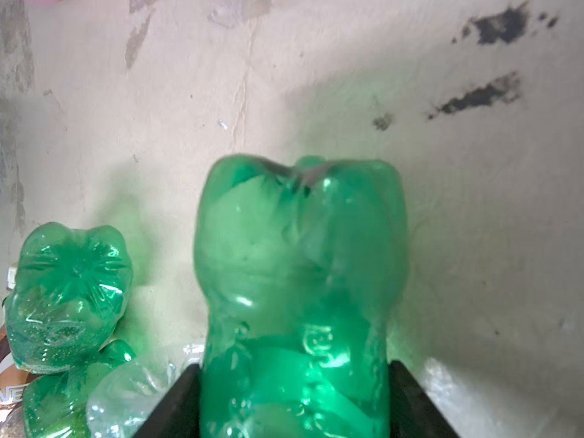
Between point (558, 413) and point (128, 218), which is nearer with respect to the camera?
point (558, 413)

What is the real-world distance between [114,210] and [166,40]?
0.112 m

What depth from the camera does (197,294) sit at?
0.174m

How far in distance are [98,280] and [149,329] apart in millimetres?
58

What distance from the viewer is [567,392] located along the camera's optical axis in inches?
3.46

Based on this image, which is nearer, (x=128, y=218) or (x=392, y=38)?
(x=392, y=38)

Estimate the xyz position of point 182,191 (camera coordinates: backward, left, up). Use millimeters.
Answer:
(-171, 60, 14)

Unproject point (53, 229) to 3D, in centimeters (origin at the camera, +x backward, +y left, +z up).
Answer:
(-16.0, 12.3, -0.5)

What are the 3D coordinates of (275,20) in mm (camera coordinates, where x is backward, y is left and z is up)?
(-124, 7, 76)

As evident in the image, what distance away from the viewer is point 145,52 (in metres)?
0.174

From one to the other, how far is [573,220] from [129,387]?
0.159 meters

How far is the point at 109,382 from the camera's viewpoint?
129mm

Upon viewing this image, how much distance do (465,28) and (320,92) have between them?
50mm

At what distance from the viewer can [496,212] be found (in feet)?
0.299

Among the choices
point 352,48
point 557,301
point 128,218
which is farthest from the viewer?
point 128,218

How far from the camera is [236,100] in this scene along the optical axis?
5.54 inches

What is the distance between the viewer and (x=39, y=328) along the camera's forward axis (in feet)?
0.512

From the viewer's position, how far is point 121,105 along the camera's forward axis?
194 millimetres

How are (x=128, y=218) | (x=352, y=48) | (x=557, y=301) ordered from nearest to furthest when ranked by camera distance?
(x=557, y=301), (x=352, y=48), (x=128, y=218)

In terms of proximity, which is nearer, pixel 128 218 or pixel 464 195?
pixel 464 195

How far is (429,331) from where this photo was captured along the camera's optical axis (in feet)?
0.351

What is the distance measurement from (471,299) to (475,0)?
8.3cm
